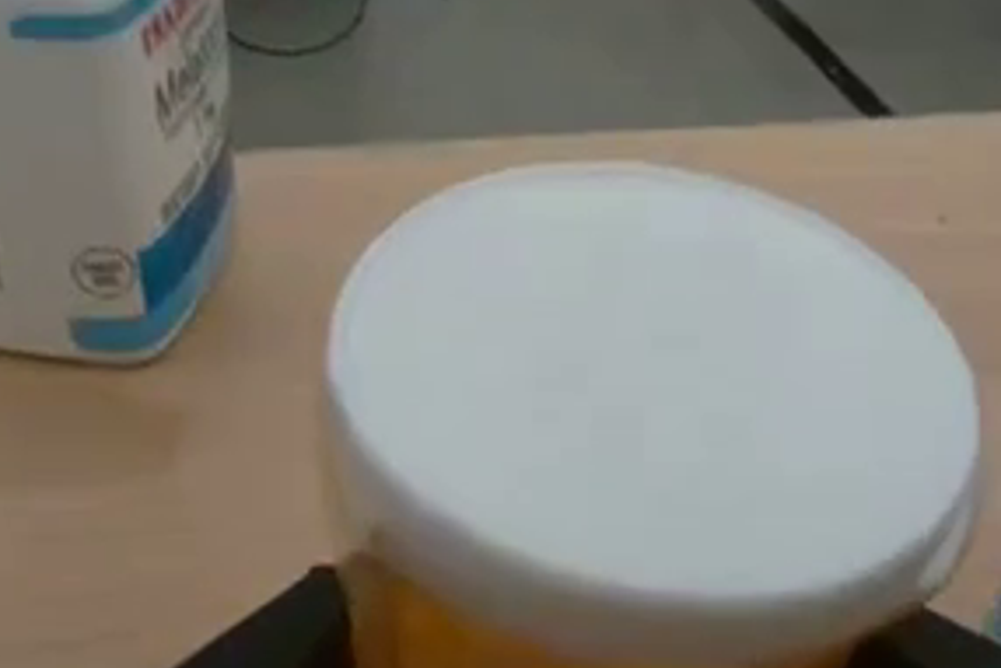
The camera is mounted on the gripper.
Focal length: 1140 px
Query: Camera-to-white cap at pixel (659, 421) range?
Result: 3.1 inches
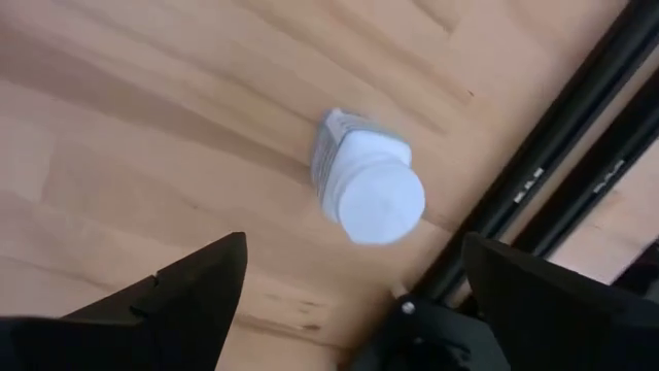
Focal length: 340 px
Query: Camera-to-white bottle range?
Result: 5.7 inches
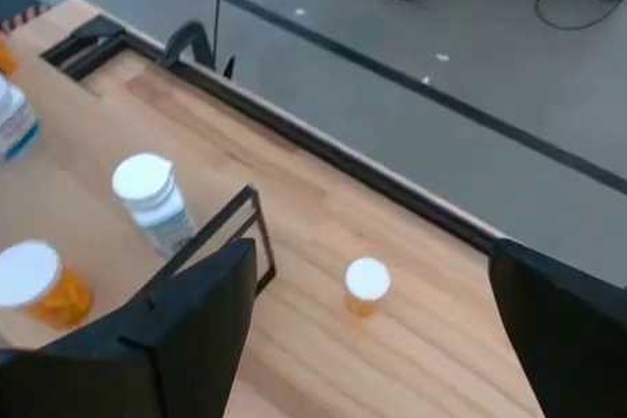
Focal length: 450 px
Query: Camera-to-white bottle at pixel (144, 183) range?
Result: 12.2 inches
